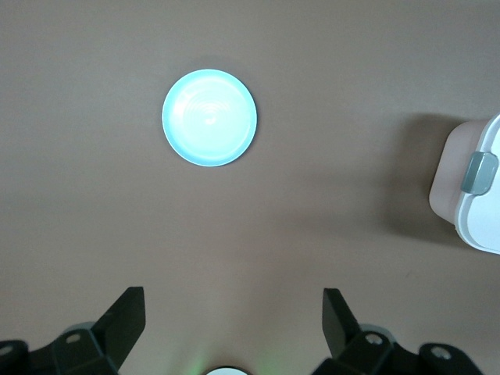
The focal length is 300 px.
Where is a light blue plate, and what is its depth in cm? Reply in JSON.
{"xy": [208, 116], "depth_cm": 59.5}
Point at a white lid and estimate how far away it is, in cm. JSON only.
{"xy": [478, 208], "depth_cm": 46.9}
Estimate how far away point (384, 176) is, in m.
0.618
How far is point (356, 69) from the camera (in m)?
0.580
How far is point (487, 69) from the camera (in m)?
0.573
